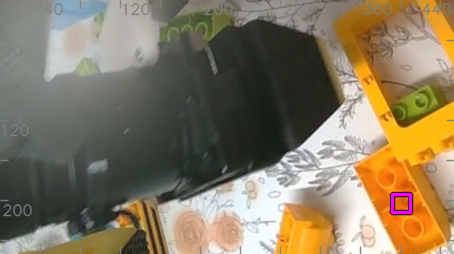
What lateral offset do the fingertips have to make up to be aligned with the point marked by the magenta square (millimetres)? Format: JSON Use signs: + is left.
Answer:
{"left_mm": -62}
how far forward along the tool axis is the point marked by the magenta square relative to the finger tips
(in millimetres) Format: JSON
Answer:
{"answer_mm": 172}
